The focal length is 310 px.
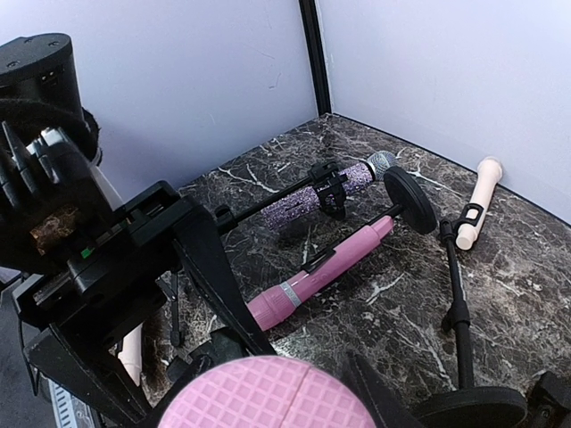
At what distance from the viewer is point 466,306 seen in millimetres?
292

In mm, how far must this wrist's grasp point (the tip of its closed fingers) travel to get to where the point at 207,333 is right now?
323

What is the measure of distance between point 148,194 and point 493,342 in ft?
1.290

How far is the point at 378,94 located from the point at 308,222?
38.8 cm

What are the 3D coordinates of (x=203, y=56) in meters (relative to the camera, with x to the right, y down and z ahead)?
(-0.164, -0.353, 0.607)

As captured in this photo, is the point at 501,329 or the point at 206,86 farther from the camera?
the point at 206,86

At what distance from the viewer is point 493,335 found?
0.291m

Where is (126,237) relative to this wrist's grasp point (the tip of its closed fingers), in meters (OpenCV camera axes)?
(-0.067, -0.042, 0.031)

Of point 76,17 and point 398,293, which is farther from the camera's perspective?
point 76,17

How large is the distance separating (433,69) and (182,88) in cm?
53.0

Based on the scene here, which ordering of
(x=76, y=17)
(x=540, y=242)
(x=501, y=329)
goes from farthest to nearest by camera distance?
(x=76, y=17), (x=540, y=242), (x=501, y=329)

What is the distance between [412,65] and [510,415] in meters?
0.613

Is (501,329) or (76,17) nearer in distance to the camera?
(501,329)

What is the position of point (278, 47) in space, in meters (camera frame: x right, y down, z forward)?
(0.004, -0.423, 0.697)

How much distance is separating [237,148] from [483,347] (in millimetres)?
689

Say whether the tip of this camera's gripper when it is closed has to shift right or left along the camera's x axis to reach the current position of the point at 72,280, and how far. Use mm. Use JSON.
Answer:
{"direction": "left", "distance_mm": 89}

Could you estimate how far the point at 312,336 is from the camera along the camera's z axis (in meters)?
0.355

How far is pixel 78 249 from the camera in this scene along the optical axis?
0.378ft

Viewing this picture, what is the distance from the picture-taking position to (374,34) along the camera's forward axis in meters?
0.573

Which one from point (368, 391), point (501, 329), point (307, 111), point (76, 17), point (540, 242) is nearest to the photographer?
point (368, 391)

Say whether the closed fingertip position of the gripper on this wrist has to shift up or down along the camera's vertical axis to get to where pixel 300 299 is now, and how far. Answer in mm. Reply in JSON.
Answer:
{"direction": "down", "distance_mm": 52}

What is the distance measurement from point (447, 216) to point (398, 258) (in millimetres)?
127

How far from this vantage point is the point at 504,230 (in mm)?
401

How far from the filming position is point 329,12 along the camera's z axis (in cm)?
63.6

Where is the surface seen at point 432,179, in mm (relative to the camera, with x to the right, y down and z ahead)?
(292, -66, 525)

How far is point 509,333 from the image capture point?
28.5cm

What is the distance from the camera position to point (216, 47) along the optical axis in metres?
0.613
